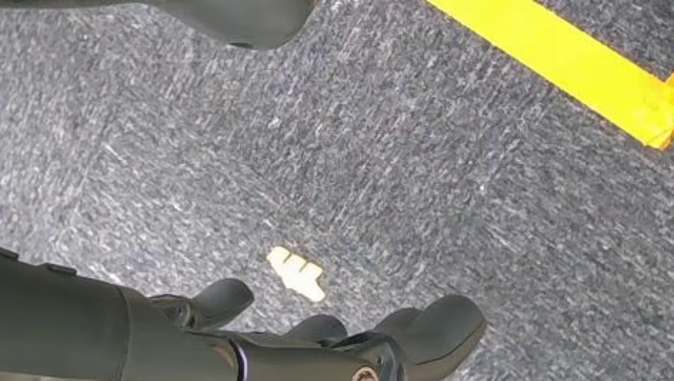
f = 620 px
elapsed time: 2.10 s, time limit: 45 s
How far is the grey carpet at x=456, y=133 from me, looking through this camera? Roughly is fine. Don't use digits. Seventy-three centimetres.
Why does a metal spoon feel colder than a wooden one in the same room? Metal conducts heat away from your hand faster than wood does.
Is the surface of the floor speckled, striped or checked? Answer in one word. Speckled
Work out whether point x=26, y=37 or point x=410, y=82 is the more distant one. Point x=26, y=37.
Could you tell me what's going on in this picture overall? Dark robotic hands or grippers reach into view over a grey carpeted floor. A small cream-coloured piece lies on the carpet near the lower fingers, and a strip of bright yellow tape runs across the upper right corner.
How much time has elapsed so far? 2.10 s
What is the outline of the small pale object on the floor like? Irregular, with notches along one side
